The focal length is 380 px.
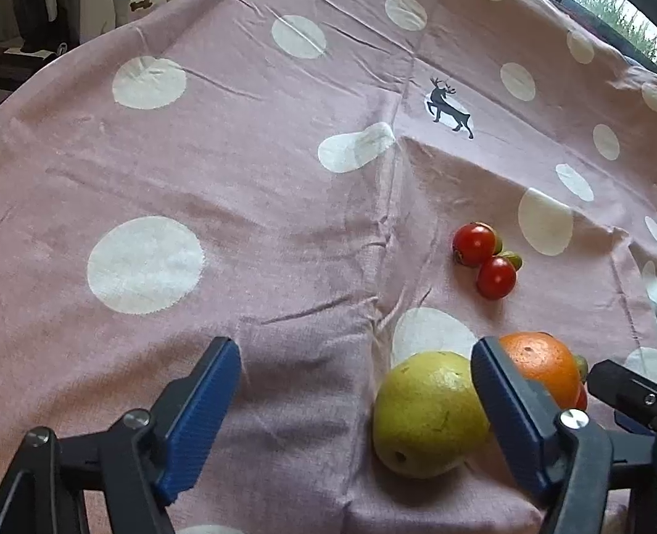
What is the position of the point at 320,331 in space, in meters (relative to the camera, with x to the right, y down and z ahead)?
(-0.004, 0.029, 0.171)

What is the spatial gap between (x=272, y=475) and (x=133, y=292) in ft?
0.38

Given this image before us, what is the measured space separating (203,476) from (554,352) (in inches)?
7.13

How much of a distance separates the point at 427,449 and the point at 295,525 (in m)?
0.06

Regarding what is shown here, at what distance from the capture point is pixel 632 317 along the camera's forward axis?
0.25m

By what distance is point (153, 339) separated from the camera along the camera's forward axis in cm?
16.3

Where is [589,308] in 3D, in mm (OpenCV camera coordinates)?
(224, 39, 270)

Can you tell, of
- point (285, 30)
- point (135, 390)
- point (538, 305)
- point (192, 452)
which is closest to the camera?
point (192, 452)

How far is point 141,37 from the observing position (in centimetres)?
26.4

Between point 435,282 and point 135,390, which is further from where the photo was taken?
point 435,282

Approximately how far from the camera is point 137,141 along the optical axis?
0.799 feet

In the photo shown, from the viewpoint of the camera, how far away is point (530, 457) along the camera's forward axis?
2.68 inches

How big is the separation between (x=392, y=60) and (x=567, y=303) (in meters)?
0.35

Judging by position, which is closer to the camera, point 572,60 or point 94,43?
point 94,43

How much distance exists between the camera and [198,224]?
0.23 metres

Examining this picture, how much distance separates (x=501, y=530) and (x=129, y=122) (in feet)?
1.14

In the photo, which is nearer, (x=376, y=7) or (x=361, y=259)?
(x=361, y=259)

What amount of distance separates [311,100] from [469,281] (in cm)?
22.2

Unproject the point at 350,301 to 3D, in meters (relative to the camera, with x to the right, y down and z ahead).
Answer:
(0.011, 0.017, 0.186)

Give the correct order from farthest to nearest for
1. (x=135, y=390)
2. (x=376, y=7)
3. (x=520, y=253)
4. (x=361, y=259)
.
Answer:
(x=376, y=7) > (x=520, y=253) > (x=361, y=259) > (x=135, y=390)

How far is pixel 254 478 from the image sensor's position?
13.7 cm

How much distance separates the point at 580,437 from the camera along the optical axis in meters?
0.06

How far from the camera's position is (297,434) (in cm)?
14.5
